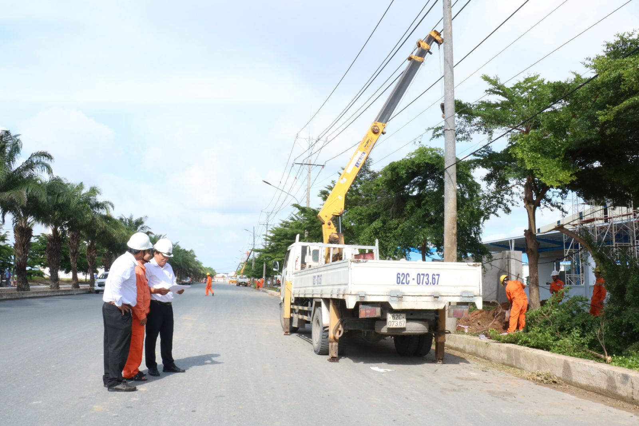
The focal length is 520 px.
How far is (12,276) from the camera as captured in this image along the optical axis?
62.9 m

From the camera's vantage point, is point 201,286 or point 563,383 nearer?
point 563,383

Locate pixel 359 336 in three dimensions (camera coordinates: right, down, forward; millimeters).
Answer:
(809, 2495, 10500)

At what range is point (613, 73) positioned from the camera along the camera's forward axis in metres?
8.46

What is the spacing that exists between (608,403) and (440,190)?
11.4 meters

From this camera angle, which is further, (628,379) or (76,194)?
(76,194)

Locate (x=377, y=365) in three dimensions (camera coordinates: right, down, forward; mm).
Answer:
(995, 2606, 8922)

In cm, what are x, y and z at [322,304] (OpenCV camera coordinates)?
(6, 171, 979)

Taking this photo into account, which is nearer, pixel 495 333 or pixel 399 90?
pixel 495 333

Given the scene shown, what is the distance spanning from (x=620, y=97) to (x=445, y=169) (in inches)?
165

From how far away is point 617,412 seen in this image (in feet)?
19.6

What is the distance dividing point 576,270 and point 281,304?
20414mm

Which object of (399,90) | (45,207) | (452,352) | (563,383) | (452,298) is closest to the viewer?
(563,383)

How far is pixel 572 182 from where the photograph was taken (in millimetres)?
11641

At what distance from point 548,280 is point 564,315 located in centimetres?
2435

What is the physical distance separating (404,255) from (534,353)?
10590 millimetres

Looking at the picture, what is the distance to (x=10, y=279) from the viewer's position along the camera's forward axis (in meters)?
61.3

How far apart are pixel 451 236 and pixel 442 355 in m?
3.40

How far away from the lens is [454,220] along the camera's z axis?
39.3 ft

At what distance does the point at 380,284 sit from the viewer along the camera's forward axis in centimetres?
855

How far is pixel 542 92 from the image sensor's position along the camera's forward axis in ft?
38.8

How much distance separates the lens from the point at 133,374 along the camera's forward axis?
6520 mm

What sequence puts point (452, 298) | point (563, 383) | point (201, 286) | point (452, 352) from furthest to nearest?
point (201, 286) → point (452, 352) → point (452, 298) → point (563, 383)
